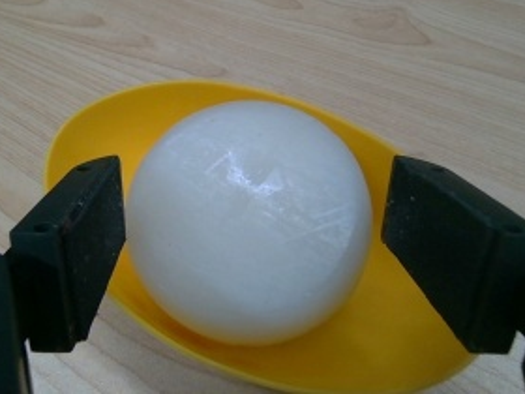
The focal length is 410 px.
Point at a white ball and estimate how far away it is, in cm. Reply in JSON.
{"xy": [291, 216], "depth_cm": 9.7}
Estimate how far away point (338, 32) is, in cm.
20.8
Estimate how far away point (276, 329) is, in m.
0.095
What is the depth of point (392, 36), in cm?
20.2
